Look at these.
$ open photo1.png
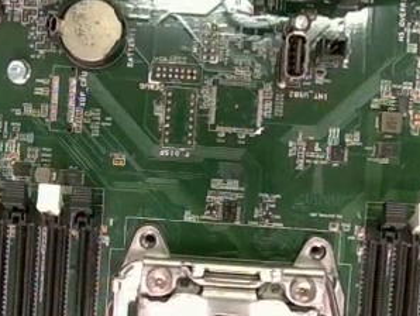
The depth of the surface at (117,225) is 0.183 m.
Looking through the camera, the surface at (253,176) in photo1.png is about 0.185 m away.
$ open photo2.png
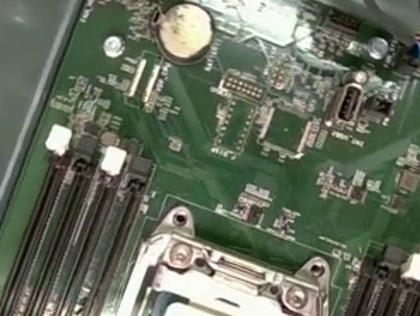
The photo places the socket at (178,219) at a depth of 0.214 m.
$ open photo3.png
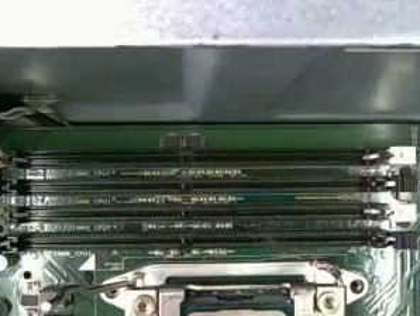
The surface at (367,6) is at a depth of 0.067 m.
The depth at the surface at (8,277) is 0.208 m.
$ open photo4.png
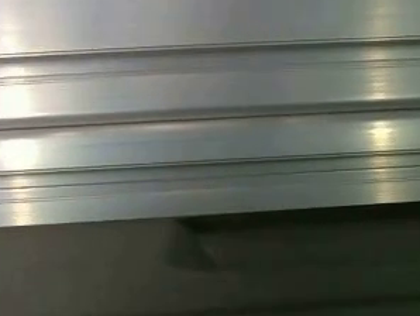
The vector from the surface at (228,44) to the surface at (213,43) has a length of 0.005 m.
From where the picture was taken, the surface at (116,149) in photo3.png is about 0.212 m away.
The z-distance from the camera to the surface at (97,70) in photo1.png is 0.185 m.
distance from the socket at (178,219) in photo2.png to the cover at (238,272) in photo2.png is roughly 0.031 m
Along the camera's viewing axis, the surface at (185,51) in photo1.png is 0.186 m out.
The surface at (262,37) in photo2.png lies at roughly 0.216 m from the camera.
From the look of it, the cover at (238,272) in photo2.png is 0.206 m from the camera.
